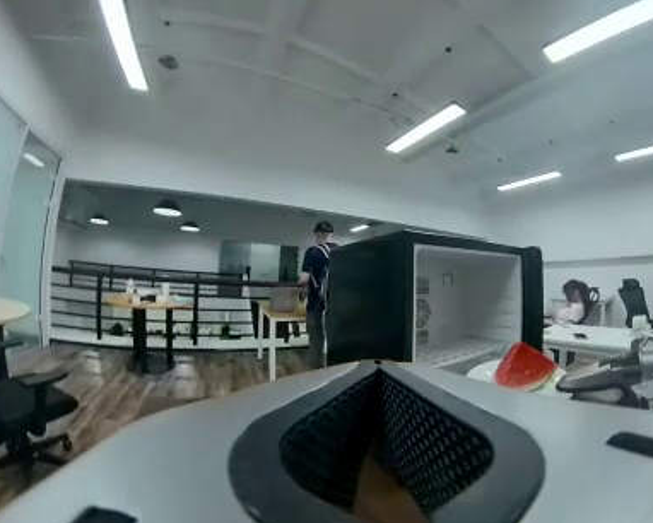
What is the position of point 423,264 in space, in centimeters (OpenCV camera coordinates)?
(27.1, 1.0, 69.6)

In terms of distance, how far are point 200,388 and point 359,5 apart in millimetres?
4098

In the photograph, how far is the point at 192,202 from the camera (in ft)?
13.784

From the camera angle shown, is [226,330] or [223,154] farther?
[226,330]

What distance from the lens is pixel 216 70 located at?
2.774 metres

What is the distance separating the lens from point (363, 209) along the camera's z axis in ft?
13.686

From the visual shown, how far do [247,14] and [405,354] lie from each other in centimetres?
343.0

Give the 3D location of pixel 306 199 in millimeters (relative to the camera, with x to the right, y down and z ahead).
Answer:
(-312, -940, 3866)

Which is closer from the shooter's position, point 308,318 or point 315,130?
point 308,318

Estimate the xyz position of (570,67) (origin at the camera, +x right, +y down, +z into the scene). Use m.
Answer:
(2.683, -2.195, 1.631)

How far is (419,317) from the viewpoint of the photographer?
2.248 feet

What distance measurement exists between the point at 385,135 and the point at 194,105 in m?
3.051

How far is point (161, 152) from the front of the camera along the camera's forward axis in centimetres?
313.0

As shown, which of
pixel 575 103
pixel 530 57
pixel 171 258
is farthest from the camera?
pixel 171 258

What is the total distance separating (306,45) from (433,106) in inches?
77.63

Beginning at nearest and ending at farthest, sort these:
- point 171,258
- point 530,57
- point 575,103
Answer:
point 530,57
point 575,103
point 171,258

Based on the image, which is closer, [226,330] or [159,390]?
[159,390]

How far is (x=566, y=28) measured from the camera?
4.022ft

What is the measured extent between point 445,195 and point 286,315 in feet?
12.925

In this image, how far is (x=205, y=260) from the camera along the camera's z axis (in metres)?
4.316

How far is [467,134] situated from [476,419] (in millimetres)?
4575

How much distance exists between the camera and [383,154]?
13.751 feet

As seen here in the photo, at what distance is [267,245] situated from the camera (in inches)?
182.35
